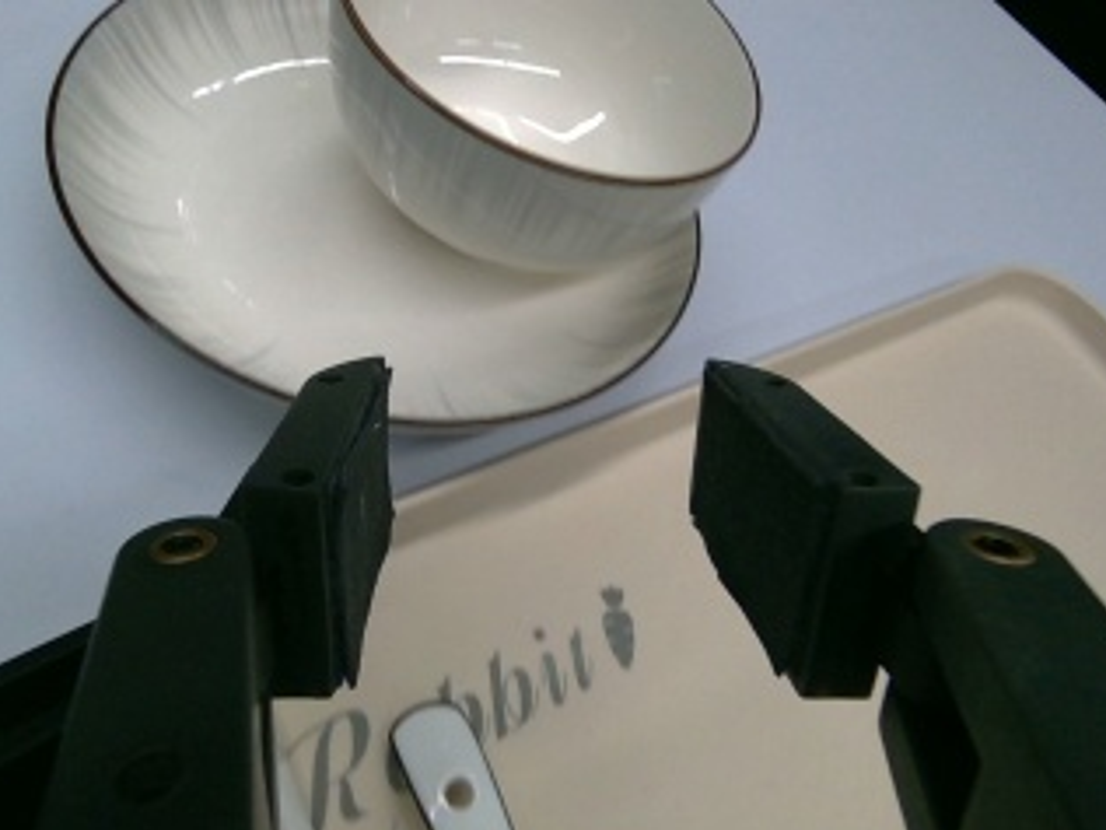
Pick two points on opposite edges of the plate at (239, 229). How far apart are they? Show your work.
Actual size ≈ 16.3 cm
Edges: (64, 64), (611, 384)
Apparent size = √((611 − 64)² + (384 − 64)²) = 634 px
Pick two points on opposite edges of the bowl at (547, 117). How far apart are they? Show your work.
Actual size ≈ 10.3 cm
Edges: (348, 136), (754, 136)
Apparent size = 754 − 348 = 406 px
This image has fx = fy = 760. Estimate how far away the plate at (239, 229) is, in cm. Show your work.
Depth = focal length × actual size / apparent size = 760 × 16.3 / 634 = 19.5 cm
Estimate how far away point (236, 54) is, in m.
0.239
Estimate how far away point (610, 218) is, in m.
0.181
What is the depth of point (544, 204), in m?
0.173
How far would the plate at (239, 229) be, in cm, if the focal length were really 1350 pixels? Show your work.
Depth = focal length × actual size / apparent size = 1350 × 16.3 / 634 = 34.7 cm
